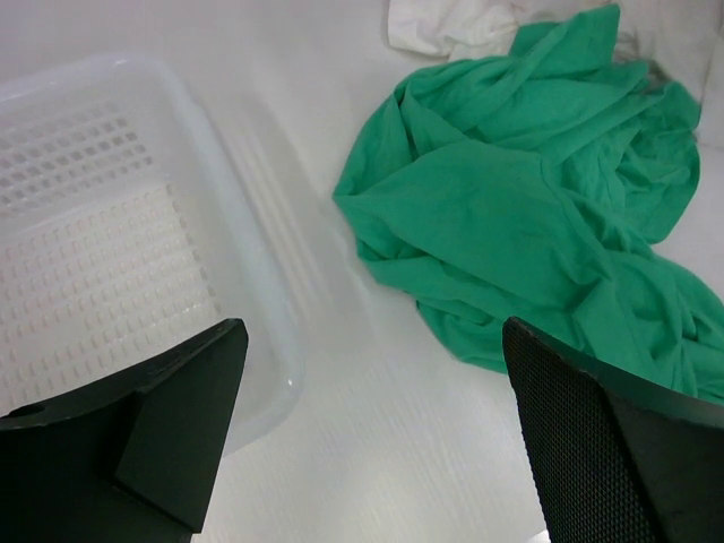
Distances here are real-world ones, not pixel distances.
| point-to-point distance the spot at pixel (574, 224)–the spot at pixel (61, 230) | 403 millimetres |
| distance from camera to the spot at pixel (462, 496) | 331 millimetres |
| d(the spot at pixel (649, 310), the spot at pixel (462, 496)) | 196 millimetres |
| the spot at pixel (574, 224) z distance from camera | 329 millimetres |
